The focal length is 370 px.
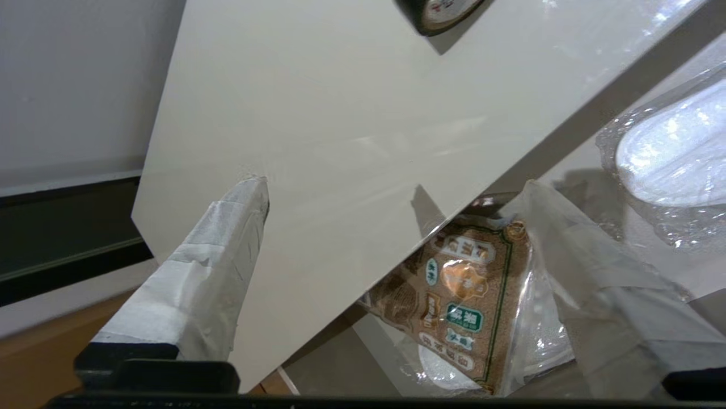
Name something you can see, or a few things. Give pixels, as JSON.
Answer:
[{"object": "black tape roll", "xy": [445, 12]}, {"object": "brown-and-green snack bag", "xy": [461, 301]}]

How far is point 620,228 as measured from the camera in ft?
1.32

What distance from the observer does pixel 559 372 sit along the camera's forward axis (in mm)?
427

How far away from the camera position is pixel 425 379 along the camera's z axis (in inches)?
22.90

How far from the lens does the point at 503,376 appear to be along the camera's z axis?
0.43 m
